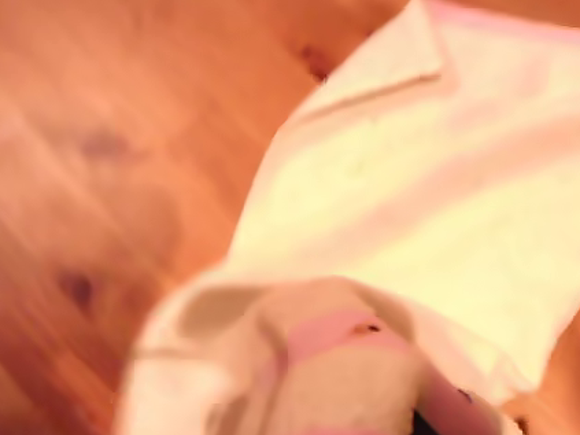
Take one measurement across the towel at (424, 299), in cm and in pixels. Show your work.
True size ≈ 18.2 cm
Endpoints: (241, 221), (548, 352)
Size in pixels = √((548 − 241)² + (352 − 221)²) = 334 px
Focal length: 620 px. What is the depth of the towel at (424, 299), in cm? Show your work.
Depth = focal length × true size / size in pixels = 620 × 18.2 / 334 = 33.8 cm
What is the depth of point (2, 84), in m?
0.371
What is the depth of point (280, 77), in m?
0.371
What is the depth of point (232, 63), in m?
0.374
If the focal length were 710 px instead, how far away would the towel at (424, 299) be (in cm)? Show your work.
Depth = focal length × true size / size in pixels = 710 × 18.2 / 334 = 38.7 cm
